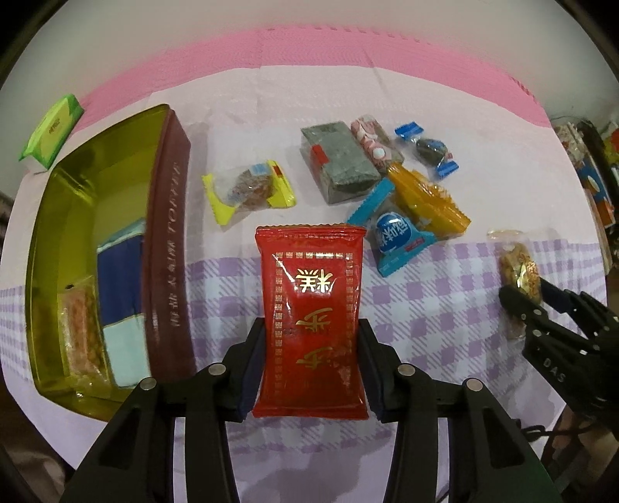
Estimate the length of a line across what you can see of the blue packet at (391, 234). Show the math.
Real size ≈ 5.1 cm
Edges: (364, 200), (411, 259)
Apparent size = √((411 - 364)² + (259 - 200)²) = 75 px
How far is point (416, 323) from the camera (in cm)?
15.9
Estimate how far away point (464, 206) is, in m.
0.18
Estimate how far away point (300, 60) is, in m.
0.23
